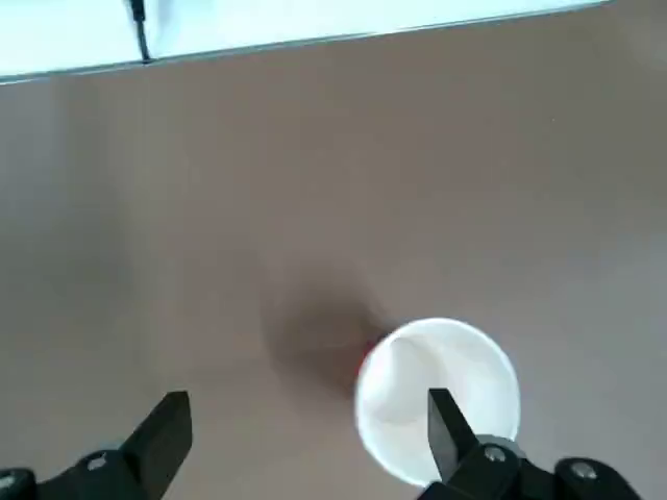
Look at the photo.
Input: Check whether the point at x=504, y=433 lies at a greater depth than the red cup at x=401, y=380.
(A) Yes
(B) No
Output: (B)
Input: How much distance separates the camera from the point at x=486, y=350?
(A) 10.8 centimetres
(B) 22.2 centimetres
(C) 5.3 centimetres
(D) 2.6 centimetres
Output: (B)
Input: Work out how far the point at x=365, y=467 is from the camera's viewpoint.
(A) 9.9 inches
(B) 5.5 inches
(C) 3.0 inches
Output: (A)
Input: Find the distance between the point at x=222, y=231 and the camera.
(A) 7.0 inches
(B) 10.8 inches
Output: (B)
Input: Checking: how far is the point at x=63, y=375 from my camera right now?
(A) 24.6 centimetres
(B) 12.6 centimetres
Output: (A)
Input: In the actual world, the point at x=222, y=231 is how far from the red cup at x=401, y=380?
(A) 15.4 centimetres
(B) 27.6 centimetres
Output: (A)
